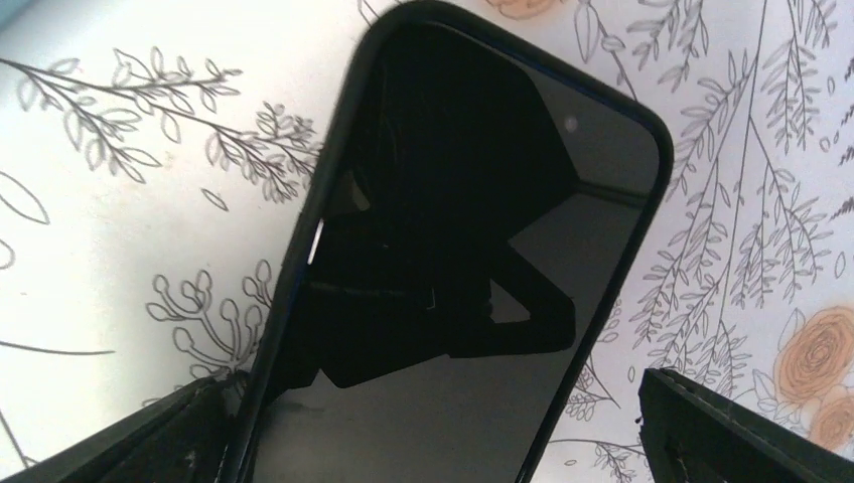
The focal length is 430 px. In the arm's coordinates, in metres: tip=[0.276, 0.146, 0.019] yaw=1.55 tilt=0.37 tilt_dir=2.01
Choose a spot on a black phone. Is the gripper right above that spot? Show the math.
Black phone: at (493, 171)
Going straight down, the gripper lands at: (423, 373)
Gap right in the picture ~ 0.017 m
Gap up in the picture ~ 0.047 m
Picture right, in the arm's axes = (cos(yaw), sin(yaw)) = (cos(1.55), sin(1.55)) = (0.021, 1.000)
Picture up, in the arm's axes = (-sin(yaw), cos(yaw)) = (-1.000, 0.021)
Move = gap right * picture right + gap up * picture up = 0.017 * (0.021, 1.000) + 0.047 * (-1.000, 0.021) = (-0.047, 0.018) m
New position = tip + move = (0.276, 0.146) + (-0.047, 0.018) = (0.229, 0.164) m
Length of the move = sqrt((-0.047)**2 + 0.018**2) = 0.050 m
Lined up (within 0.02 m)? 0.050 >= 0.02, so no
